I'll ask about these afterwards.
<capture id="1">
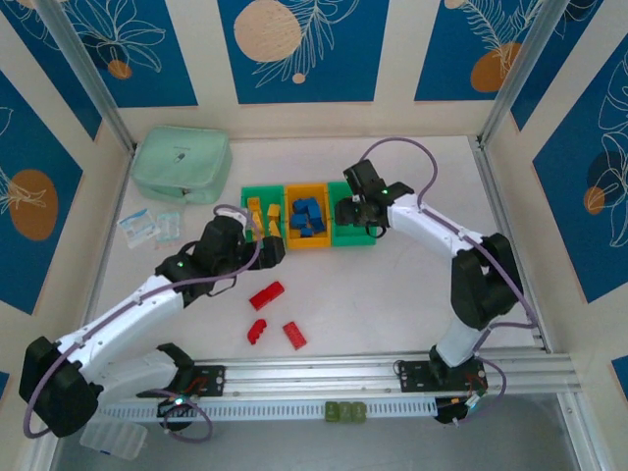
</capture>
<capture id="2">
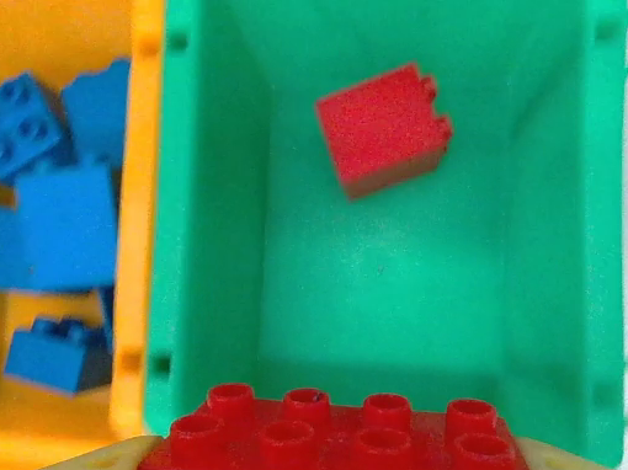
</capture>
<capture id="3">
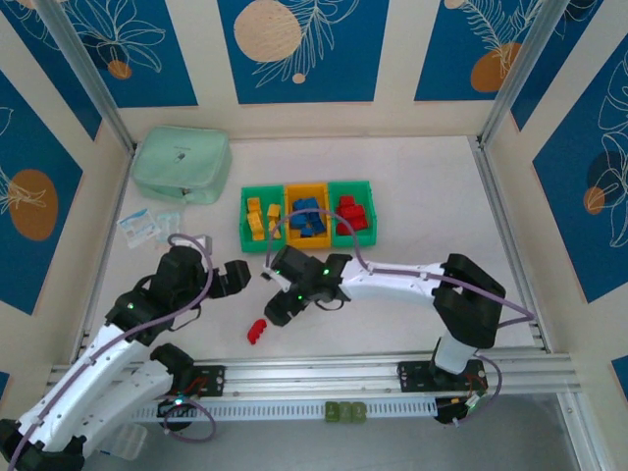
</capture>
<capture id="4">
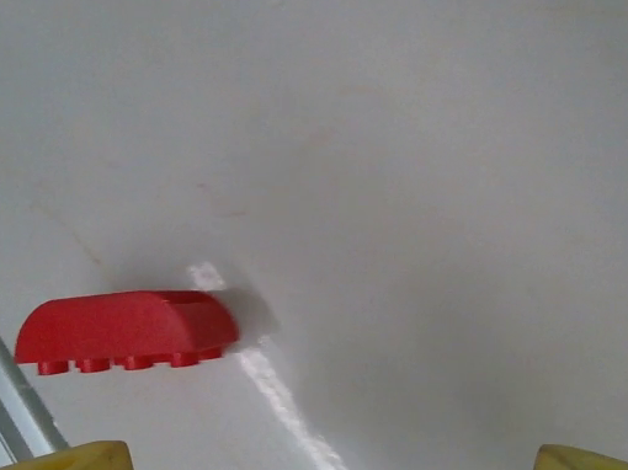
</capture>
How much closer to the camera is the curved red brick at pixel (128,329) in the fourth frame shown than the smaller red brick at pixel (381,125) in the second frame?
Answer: 2.6 cm
